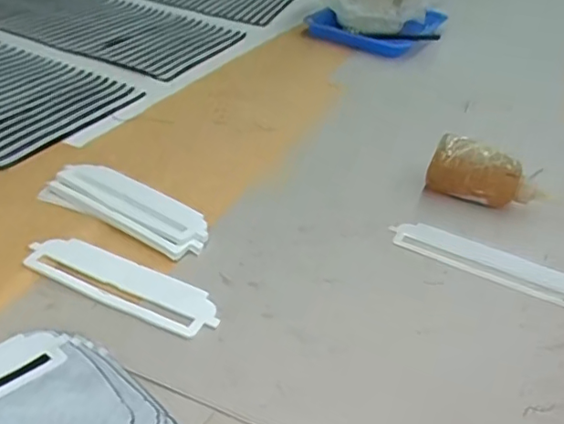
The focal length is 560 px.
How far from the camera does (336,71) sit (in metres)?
1.014

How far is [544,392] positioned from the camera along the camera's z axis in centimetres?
42.5

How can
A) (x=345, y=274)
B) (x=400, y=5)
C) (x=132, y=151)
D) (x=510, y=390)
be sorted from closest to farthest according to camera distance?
1. (x=510, y=390)
2. (x=345, y=274)
3. (x=132, y=151)
4. (x=400, y=5)

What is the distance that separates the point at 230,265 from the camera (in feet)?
1.712

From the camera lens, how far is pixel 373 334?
0.464 m

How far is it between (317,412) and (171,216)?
248 millimetres

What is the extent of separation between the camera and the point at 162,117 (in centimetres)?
73.3

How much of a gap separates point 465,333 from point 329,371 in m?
0.129

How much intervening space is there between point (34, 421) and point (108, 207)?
24.3 cm

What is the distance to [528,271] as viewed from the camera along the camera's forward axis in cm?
53.7

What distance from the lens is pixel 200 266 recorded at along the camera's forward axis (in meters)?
0.518

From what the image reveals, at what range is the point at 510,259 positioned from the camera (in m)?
0.548

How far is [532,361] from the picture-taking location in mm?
449

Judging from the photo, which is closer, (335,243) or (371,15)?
(335,243)

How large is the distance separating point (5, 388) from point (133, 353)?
91 mm

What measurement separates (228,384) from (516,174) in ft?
1.257

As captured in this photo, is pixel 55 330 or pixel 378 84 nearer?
pixel 55 330

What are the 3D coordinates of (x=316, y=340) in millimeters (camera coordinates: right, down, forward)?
(28, 104, 453)

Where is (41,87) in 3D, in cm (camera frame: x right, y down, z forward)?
(-33.5, -17.4, 77.8)

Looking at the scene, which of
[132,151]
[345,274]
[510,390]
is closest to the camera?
[510,390]

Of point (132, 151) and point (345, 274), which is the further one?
point (132, 151)

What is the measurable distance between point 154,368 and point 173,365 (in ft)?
0.047

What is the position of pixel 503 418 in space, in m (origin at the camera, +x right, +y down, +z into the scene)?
(0.160, 0.149, 0.403)
